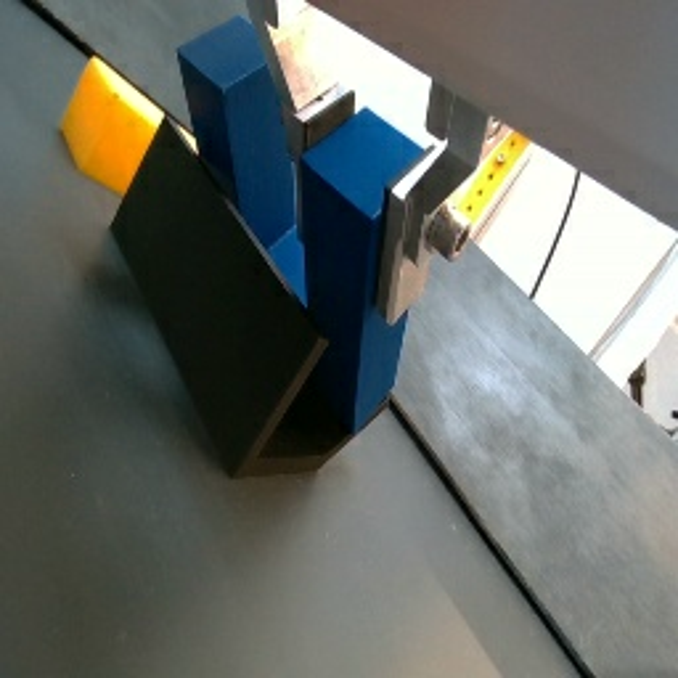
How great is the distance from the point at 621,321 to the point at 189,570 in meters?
0.506

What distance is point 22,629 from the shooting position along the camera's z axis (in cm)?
7.3

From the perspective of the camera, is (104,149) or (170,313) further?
(104,149)

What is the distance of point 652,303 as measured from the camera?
43.3 cm

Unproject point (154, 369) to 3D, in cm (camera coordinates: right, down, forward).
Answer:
(-6.5, 0.8, 15.2)

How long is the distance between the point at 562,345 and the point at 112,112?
1.346 feet

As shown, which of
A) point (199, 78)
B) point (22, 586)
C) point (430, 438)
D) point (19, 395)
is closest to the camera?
point (22, 586)

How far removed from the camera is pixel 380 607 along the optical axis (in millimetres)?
157

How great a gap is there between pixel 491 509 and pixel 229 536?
25.7 centimetres

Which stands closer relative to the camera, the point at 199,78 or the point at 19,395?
the point at 19,395

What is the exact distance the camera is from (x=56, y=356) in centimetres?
12.1

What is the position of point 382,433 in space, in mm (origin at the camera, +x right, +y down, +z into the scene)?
(38, 50, 306)

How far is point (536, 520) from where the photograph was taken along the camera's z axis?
1.052 feet

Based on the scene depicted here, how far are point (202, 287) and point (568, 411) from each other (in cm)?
34.6

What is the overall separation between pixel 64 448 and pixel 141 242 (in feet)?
0.324

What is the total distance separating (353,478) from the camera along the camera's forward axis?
0.218 metres

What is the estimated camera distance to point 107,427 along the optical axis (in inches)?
4.62

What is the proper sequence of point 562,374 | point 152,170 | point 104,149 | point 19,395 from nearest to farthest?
point 19,395, point 152,170, point 104,149, point 562,374

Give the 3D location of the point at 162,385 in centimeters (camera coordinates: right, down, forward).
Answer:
(-6.0, 1.2, 14.9)

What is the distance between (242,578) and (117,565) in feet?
0.117

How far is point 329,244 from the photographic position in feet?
0.436

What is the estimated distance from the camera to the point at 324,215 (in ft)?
0.422

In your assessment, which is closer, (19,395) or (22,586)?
(22,586)
